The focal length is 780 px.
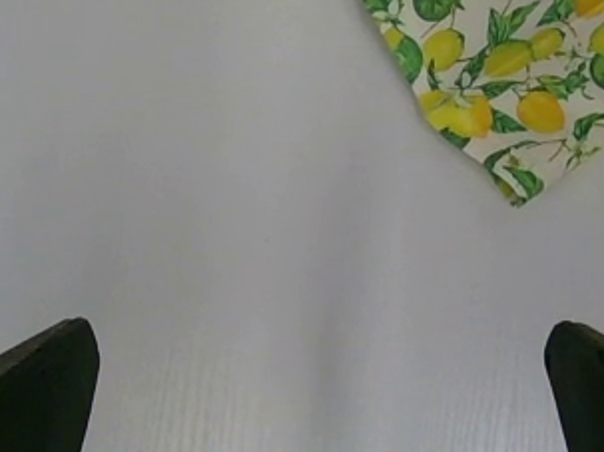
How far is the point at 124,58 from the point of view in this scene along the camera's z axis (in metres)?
0.395

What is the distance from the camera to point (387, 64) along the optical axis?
1.265ft

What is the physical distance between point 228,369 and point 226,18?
0.174 metres

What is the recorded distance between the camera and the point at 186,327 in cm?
36.6

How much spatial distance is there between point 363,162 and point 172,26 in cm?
12.0

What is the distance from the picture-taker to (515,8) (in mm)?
346

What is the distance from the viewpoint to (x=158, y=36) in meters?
0.396

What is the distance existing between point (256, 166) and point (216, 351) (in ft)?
0.297

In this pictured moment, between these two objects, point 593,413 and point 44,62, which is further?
point 44,62

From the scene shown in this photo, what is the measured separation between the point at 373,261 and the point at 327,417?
75mm

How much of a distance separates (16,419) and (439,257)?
27.3 cm

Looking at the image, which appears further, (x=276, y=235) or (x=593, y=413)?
(x=276, y=235)

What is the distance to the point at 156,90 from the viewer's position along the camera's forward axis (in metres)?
0.390

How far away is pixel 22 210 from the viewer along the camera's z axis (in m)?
0.383

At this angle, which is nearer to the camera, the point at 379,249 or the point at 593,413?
the point at 593,413

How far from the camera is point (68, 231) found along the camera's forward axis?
38.0 centimetres

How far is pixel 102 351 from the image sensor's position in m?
0.367

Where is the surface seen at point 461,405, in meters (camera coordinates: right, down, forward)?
(0.073, 0.082, 0.350)

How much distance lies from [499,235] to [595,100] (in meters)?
0.078

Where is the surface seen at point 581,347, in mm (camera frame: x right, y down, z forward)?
(49, 22, 135)

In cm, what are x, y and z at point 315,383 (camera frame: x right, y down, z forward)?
(0.7, 7.3, 35.7)
